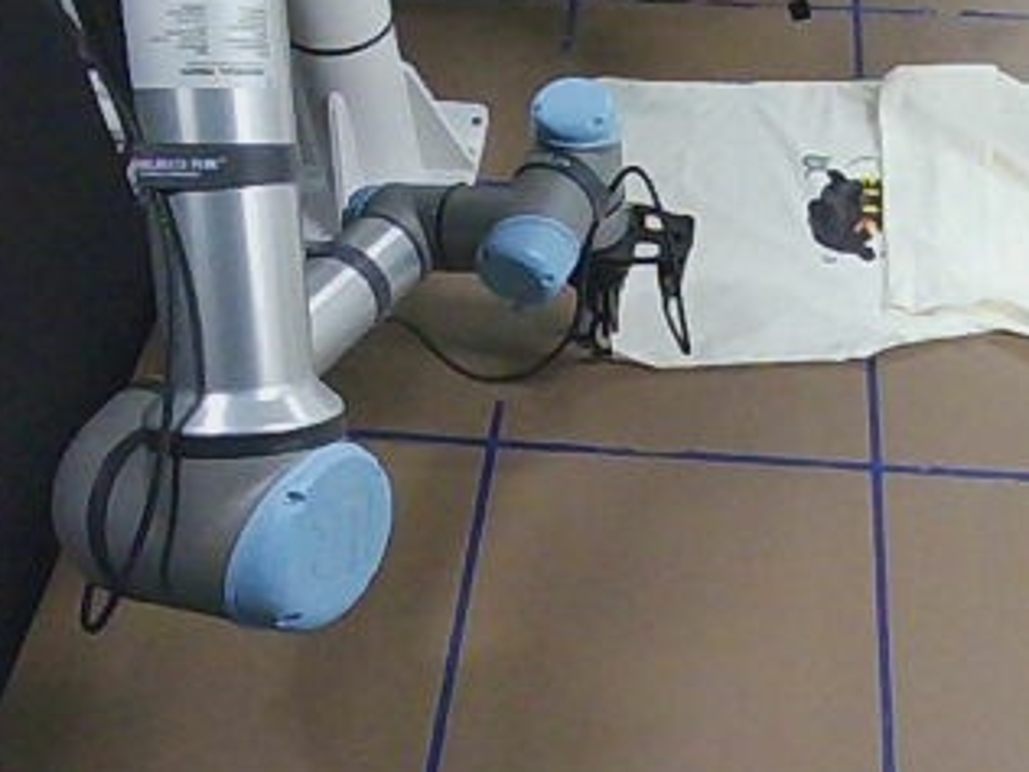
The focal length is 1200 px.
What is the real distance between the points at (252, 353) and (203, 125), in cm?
12.4
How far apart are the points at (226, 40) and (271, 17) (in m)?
0.030
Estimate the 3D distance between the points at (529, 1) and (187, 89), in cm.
117.1
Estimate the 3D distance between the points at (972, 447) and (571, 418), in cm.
42.0
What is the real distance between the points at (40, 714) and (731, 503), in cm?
66.9
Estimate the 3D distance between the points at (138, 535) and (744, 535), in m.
0.621
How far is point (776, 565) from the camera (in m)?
1.168
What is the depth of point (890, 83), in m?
1.559
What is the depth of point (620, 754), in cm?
105.7
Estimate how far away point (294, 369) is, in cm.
69.7
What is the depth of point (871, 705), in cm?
108.5
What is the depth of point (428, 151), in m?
1.446
